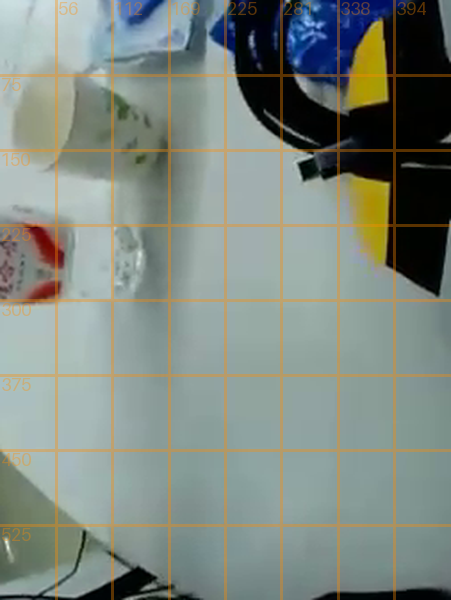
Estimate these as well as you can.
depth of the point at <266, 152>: 0.193m
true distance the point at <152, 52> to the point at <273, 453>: 0.263m
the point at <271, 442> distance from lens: 0.210m
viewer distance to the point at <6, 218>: 0.161m
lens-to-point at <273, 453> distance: 0.210m
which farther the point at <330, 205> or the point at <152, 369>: The point at <152, 369>
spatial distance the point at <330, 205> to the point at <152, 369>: 0.154m
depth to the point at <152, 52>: 0.205m
